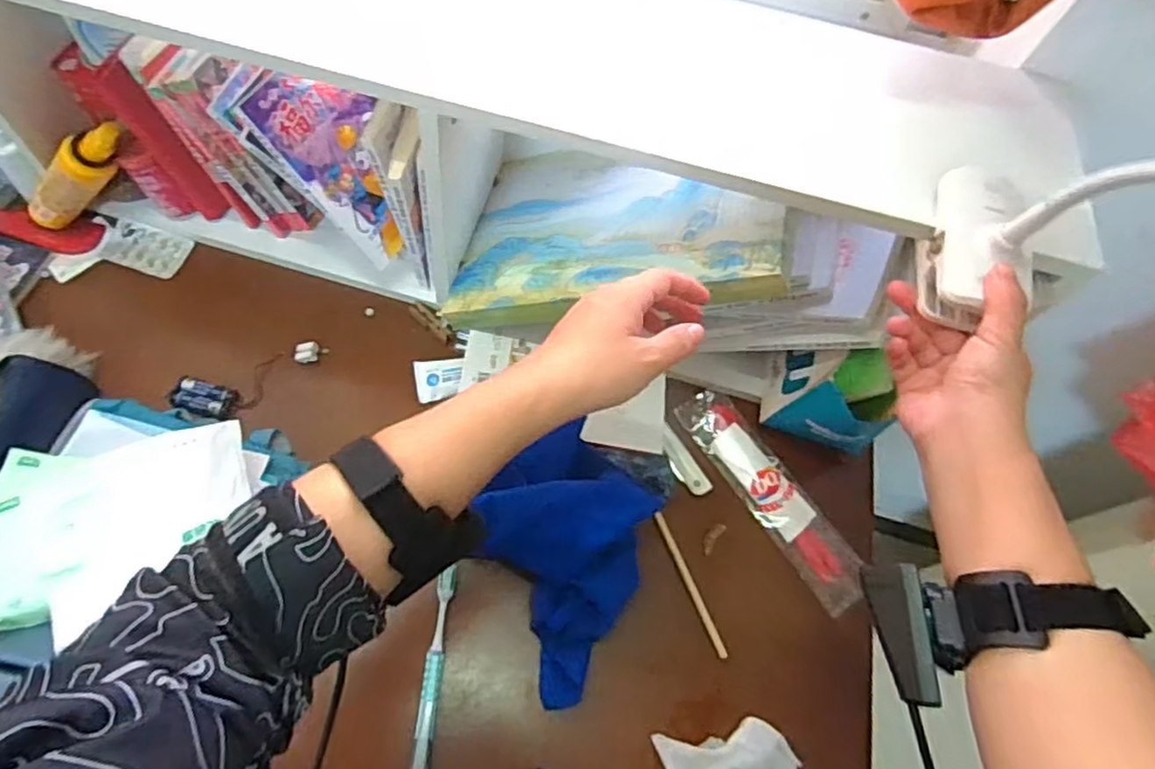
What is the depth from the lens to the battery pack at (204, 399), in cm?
68.2
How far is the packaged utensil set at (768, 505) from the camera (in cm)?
67.6
